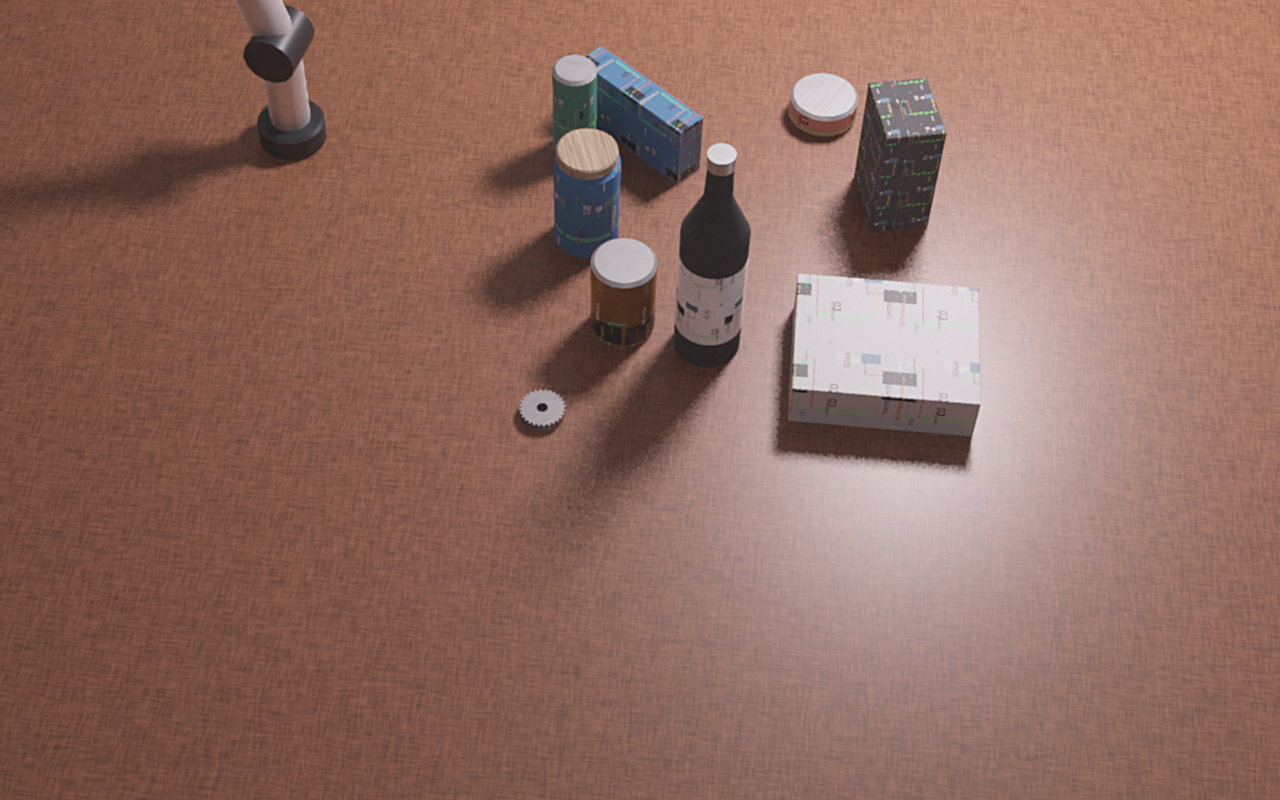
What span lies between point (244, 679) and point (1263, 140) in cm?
142.3

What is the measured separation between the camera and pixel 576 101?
2374mm

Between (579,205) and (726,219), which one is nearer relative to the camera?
(726,219)

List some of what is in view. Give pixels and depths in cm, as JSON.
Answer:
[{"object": "box", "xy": [646, 118], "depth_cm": 240.6}, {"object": "can", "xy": [573, 96], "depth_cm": 236.7}]

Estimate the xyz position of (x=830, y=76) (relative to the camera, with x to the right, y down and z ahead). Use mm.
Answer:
(240, -407, 2515)

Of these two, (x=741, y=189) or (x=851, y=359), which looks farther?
(x=741, y=189)

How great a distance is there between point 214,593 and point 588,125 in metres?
0.741

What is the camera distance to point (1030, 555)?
6.941 feet

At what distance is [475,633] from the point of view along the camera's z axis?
203.8 centimetres

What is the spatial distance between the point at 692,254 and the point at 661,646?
0.418 m

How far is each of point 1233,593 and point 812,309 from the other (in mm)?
546

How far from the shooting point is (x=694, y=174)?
2.451 m

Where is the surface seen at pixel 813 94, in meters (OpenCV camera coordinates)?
(0.216, -0.381, 2.494)

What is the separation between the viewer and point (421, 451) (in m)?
2.179

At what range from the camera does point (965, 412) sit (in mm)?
2179

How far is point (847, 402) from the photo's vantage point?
7.164 feet

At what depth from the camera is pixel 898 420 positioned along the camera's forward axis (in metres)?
2.200
